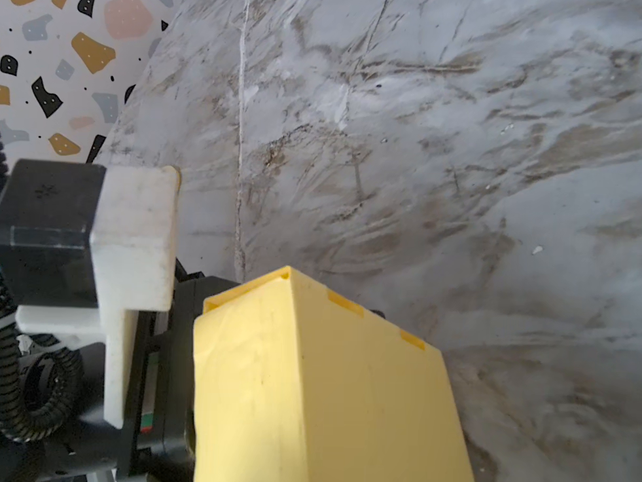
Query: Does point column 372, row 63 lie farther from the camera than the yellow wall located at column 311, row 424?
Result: yes
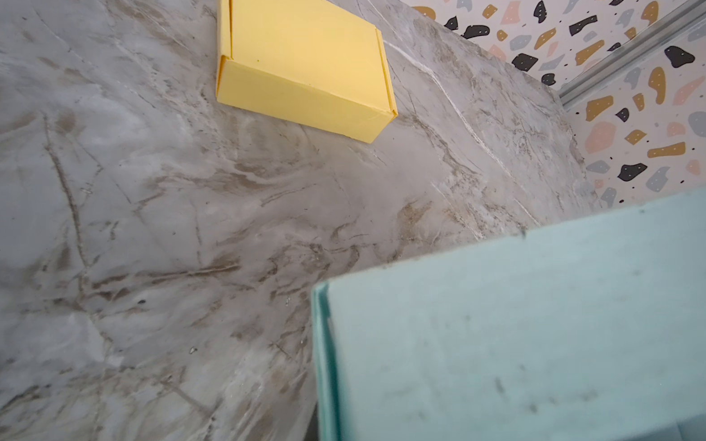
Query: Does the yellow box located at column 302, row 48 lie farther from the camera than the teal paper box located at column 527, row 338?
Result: yes
